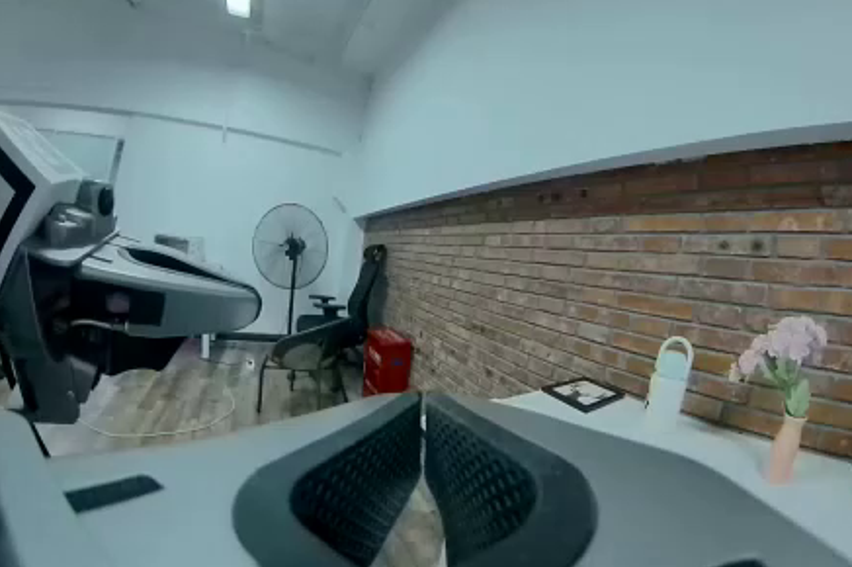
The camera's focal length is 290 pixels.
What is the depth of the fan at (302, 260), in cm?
275.9
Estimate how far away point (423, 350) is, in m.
1.76
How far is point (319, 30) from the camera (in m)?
2.52
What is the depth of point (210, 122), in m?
2.45
